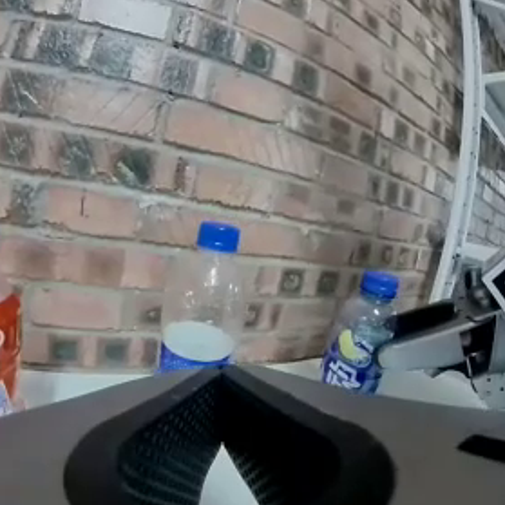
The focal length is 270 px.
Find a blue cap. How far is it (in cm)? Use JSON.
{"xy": [216, 236], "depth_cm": 19.2}
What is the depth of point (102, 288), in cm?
31.4
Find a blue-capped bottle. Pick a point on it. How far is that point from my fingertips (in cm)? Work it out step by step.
Where the fingertips would meet: at (240, 346), depth ~ 11.0 cm
Blue-capped bottle: at (205, 290), depth ~ 19.2 cm
Forward = object depth - fingertip depth = 19.2 - 11.0 = 8.2 cm
Right of the fingertips ~ -2.0 cm
Down from the fingertips ~ -0.3 cm
Straight-line distance = sqrt(forward**2 + right**2 + down**2) = sqrt(8.2**2 + (-2.0)**2 + (-0.3)**2) = 8.4 cm
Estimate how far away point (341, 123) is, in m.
0.411
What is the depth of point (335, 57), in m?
0.390
